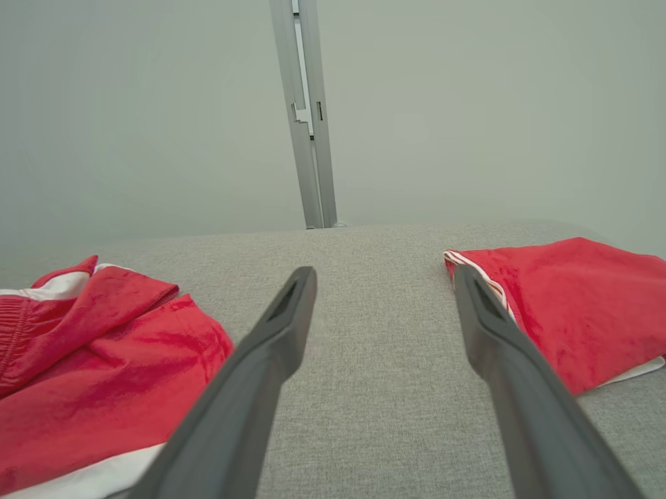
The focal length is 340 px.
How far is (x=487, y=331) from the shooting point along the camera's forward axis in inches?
2.92

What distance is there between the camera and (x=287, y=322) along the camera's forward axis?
0.282 ft

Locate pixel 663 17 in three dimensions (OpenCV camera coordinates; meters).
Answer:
(0.616, -0.438, 0.537)

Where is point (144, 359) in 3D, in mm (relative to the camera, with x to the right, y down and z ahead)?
(-130, 76, 247)

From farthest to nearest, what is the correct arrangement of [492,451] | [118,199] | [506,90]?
[118,199]
[506,90]
[492,451]

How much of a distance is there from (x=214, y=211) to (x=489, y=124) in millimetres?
630

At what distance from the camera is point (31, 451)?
205 millimetres

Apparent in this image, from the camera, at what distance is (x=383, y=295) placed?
0.32 metres

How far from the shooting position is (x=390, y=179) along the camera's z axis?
748mm

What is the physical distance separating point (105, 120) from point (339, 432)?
0.79 meters

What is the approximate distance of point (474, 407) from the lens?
21.4 cm

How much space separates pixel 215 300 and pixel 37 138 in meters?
0.71

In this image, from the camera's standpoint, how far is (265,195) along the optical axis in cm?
77.8

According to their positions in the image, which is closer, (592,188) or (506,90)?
(506,90)

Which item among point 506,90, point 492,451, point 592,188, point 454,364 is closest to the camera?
point 492,451

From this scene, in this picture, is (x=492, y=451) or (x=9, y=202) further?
(x=9, y=202)

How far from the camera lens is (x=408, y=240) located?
16.73 inches

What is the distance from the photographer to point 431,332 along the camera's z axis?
27.3cm

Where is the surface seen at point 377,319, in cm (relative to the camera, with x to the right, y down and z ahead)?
(3.8, 6.1, 29.2)

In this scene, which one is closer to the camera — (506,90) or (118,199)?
(506,90)

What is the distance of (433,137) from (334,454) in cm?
64.3

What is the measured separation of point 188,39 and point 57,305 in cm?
57.6

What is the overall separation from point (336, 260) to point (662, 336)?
0.29 meters
